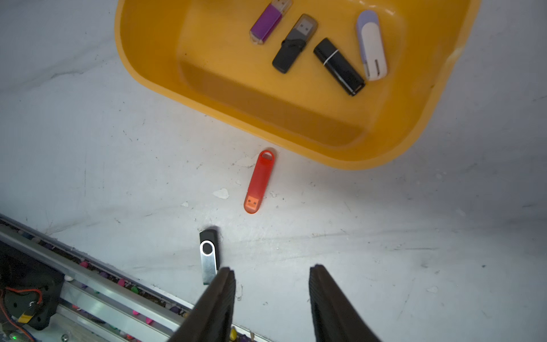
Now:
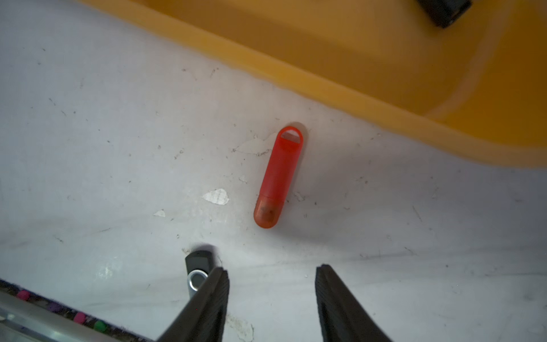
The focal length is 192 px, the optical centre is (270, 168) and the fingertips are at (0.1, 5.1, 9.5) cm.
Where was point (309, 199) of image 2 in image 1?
[279, 196]
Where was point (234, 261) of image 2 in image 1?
[230, 237]
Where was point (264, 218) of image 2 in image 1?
[250, 207]
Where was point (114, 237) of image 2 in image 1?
[154, 220]
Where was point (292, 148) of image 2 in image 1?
[268, 163]
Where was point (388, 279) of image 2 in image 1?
[331, 251]
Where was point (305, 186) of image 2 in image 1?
[277, 187]
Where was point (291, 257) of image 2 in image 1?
[268, 235]
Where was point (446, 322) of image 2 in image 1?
[371, 283]
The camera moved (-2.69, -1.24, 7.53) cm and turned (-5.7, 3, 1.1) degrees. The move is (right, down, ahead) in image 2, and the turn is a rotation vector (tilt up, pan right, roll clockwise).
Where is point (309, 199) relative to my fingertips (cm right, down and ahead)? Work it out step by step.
In image 1: (279, 196)
Lens distortion: small
Without the rotation = (279, 196) rotated by (5.7, -3, -1.1) degrees = (269, 177)
Disparity in x = 269 - 309 = -40 px
Pixels from centre = 269 - 270 = -1 px
Depth = (focal length * move right - pixels from centre * move ahead) / disparity = (192 * (-2.69) - (-1) * 7.53) / (-40) = (-516.48 - (-7.53)) / (-40) = -508.95 / (-40) = 12.7 cm
Right of the camera = (x - centre x) * depth / focal length = (309 - 270) * 12.7 / 192 = 2.6 cm
Down from the camera = (y - centre y) * depth / focal length = (199 - 168) * 12.7 / 192 = 2.1 cm
Offset = (right, down, depth) - fingertips = (2.6, 2.1, 12.7) - (0.1, 5.1, 9.5) = (2.5, -3.0, 3.2) cm
Is that point where the fingertips would close? no
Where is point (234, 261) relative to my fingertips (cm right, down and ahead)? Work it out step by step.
In image 1: (230, 237)
Lens distortion: small
Without the rotation = (230, 237) rotated by (5.7, -3, -1.1) degrees = (222, 218)
Disparity in y = 218 - 261 = -43 px
Pixels from centre = 218 - 168 = 50 px
Depth = (focal length * move down - pixels from centre * move ahead) / disparity = (192 * (-1.24) - 50 * 7.53) / (-43) = (-238.08 - 376.5) / (-43) = -614.58 / (-43) = 14.3 cm
Right of the camera ≈ -2.7 cm
Down from the camera ≈ 6.5 cm
Offset = (right, down, depth) - fingertips = (-2.7, 6.5, 14.3) - (0.1, 5.1, 9.5) = (-2.8, 1.4, 4.8) cm
Is that point where the fingertips would close? no
